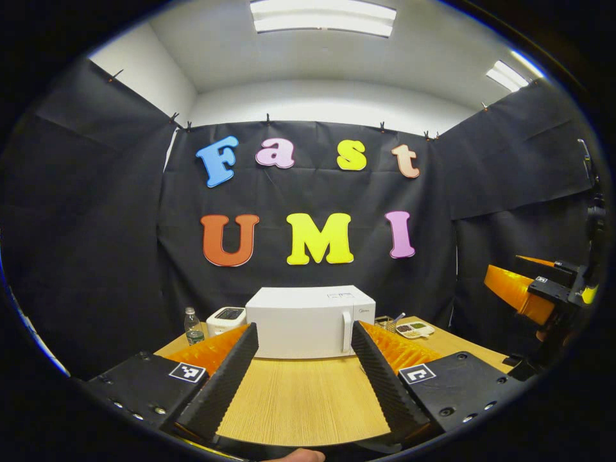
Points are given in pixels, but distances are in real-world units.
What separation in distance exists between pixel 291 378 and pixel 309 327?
18.7cm

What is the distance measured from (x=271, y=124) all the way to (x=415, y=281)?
1.369m

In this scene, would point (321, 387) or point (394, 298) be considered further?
point (394, 298)

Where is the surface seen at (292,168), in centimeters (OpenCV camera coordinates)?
(-8.6, -39.1, 107.9)

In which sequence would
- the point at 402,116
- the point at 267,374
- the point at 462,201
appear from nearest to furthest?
the point at 267,374 < the point at 462,201 < the point at 402,116

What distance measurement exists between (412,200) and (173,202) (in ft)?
4.322

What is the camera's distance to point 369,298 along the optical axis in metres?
0.593

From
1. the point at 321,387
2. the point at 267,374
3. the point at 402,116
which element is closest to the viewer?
the point at 321,387

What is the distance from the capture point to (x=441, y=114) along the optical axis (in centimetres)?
142.0

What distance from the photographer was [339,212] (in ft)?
3.468

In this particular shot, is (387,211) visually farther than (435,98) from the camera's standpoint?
No

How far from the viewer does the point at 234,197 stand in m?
1.019

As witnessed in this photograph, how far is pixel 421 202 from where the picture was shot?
1.061 meters

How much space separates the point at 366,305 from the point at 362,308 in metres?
0.016

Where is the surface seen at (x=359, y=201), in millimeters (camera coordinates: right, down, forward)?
(275, -183, 1071)

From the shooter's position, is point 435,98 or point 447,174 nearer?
point 447,174

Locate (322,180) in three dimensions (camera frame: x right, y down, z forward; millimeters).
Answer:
(79, -312, 1085)

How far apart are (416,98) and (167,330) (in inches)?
115.60

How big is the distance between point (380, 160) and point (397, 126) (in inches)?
18.46

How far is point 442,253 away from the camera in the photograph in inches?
39.91

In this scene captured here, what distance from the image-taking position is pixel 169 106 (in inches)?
35.39

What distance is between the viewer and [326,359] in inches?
20.99

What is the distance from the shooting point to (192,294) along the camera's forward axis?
34.38 inches
